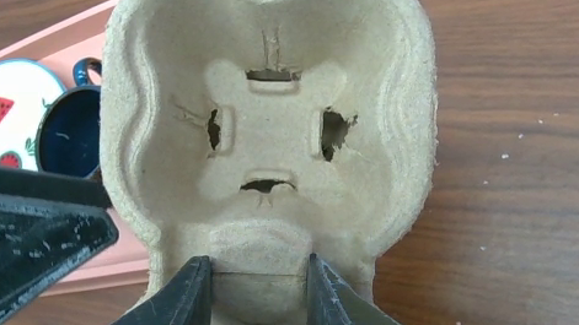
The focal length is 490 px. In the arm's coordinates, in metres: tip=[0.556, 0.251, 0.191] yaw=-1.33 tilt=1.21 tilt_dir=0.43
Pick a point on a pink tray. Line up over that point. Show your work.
Pink tray: pixel (73, 39)
Where the gripper would land: (261, 268)
Gap right in the picture ≈ -0.253 m
Gap up in the picture ≈ 0.245 m
Picture right, in the arm's axes = (cos(yaw), sin(yaw)) = (cos(-1.33), sin(-1.33)) = (0.238, -0.971)
Picture up, in the arm's axes = (-sin(yaw), cos(yaw)) = (0.971, 0.238)
Move = gap right * picture right + gap up * picture up = -0.253 * (0.238, -0.971) + 0.245 * (0.971, 0.238) = (0.178, 0.304) m
Goal = tip + move = (0.556, 0.251) + (0.178, 0.304) = (0.734, 0.555) m
Length of the move = sqrt(0.178^2 + 0.304^2) = 0.352 m
Lined up before the move (within 0.02 m)? 0.352 >= 0.02, so no
